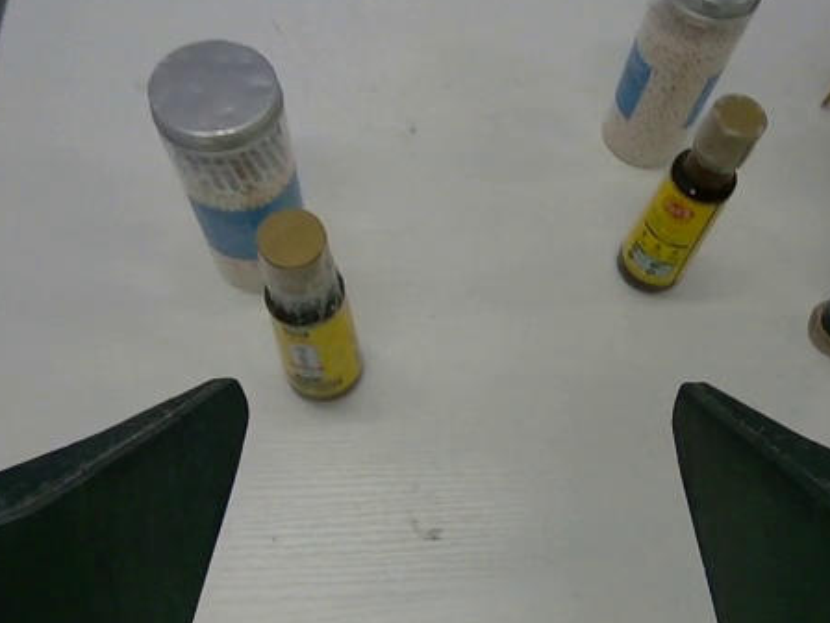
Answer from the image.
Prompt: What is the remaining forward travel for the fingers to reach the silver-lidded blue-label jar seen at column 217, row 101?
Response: Approximately 0.191 m.

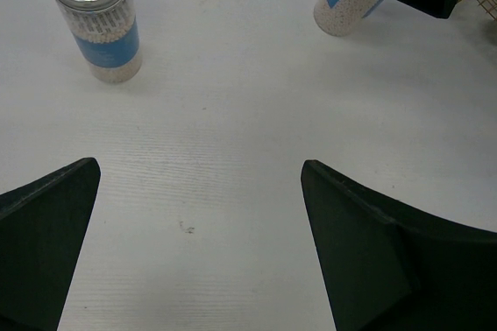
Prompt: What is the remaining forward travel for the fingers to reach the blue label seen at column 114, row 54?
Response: Approximately 0.167 m.

